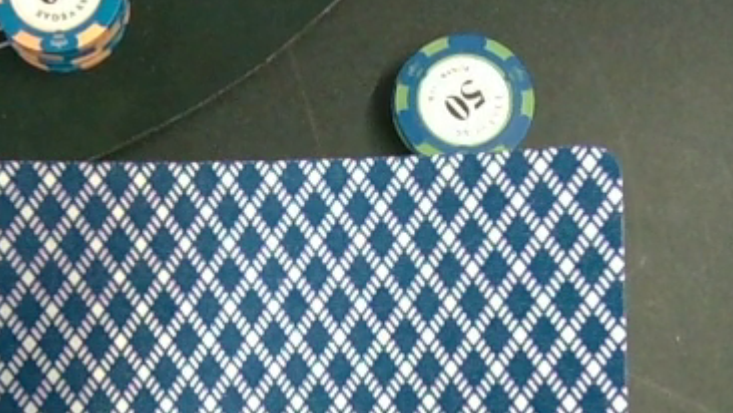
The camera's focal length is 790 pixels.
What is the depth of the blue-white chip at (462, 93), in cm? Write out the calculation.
True span ≈ 4.0 cm
Edges: (392, 98), (532, 90)
Apparent span = √((532 - 392)² + (98 - 90)²) = 140 px
Distance = focal length · true span / apparent span = 790 · 4.0 / 140 = 22.6 cm
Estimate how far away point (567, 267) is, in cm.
7.2
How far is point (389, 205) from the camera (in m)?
0.073
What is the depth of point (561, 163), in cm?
7.2
